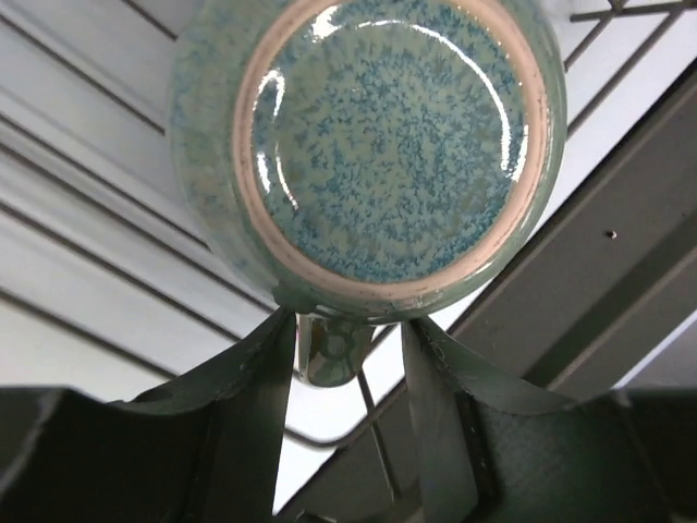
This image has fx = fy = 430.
Relative to the camera, the sage-green mug at pixel (381, 142) sits at a depth of 9.0 cm.
From the viewpoint of this photo, the surface at (31, 194) is 18.5 cm away.
The estimated distance from the surface at (438, 384) to the sage-green mug at pixel (381, 142) is 5.2 cm.
The distance between the lens and the surface at (423, 304) is 10.3 cm.
Looking through the camera, the surface at (257, 439) is about 9.4 cm away.
From the lens, the surface at (376, 33) is about 8.6 cm away.
The vector from the surface at (665, 229) to the surface at (423, 304) has a length of 21.6 cm.
The segment joining the surface at (376, 33) and the surface at (257, 439) has a length of 9.0 cm.
